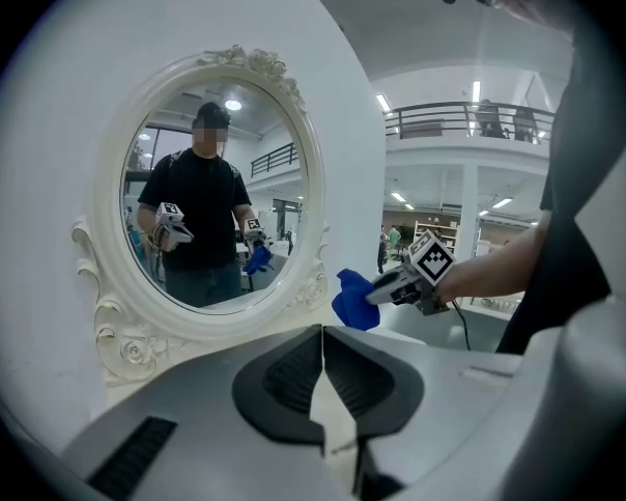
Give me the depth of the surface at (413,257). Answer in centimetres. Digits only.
25.6
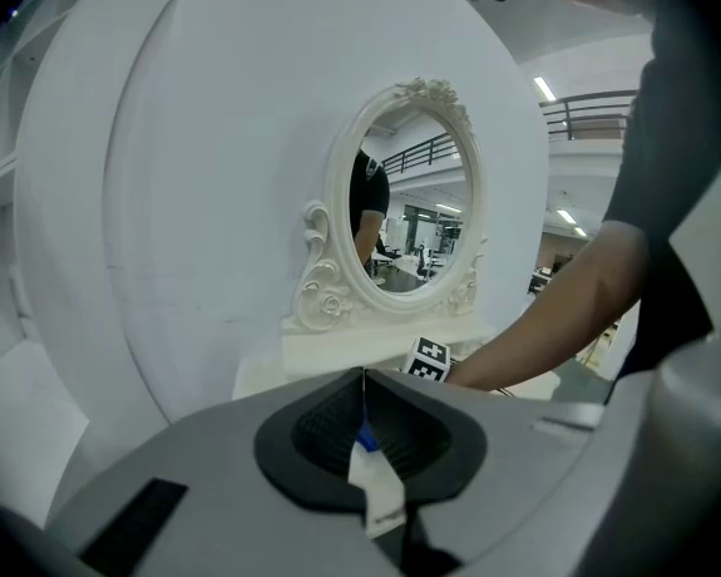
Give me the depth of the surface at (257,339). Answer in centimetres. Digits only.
47.4
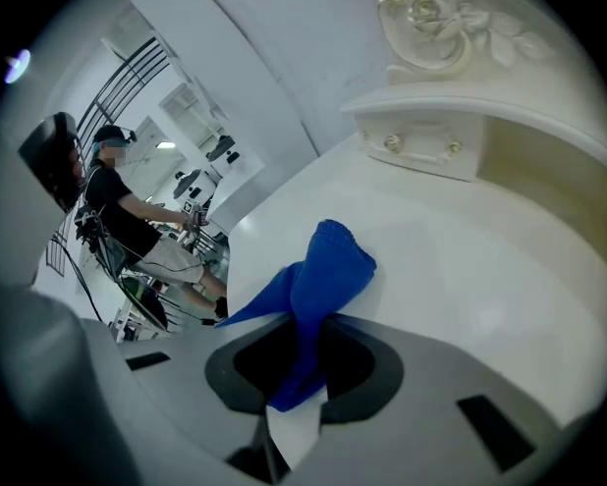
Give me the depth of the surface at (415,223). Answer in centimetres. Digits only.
11.9
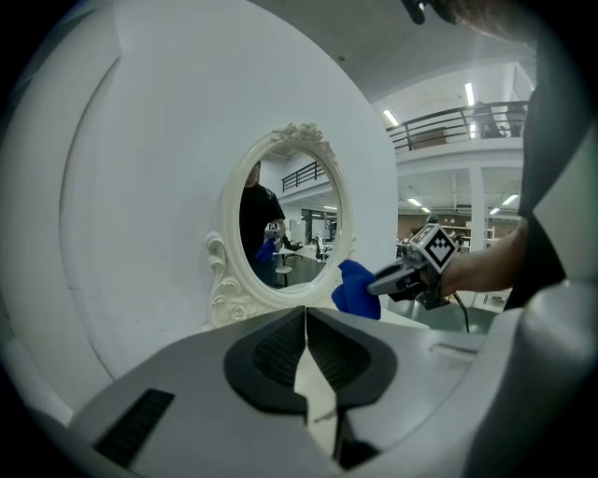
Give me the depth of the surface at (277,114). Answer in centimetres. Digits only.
41.4
